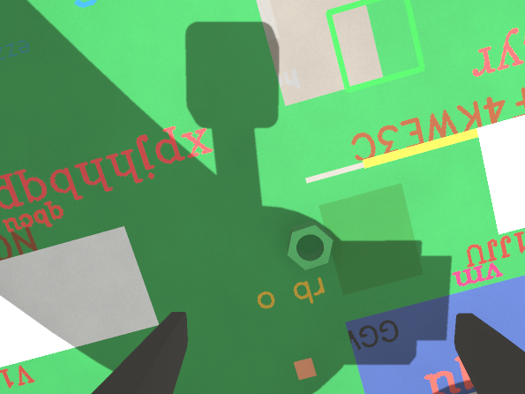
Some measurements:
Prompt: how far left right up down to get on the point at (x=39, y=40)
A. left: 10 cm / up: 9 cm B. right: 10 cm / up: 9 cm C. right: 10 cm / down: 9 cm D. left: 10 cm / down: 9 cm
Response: A. left: 10 cm / up: 9 cm

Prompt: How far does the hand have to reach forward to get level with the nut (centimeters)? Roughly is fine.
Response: 4 cm

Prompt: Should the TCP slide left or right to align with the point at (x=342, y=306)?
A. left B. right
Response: B. right

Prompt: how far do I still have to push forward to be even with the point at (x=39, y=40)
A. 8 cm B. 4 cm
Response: B. 4 cm

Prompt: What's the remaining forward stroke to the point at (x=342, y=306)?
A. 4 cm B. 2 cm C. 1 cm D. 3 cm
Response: A. 4 cm

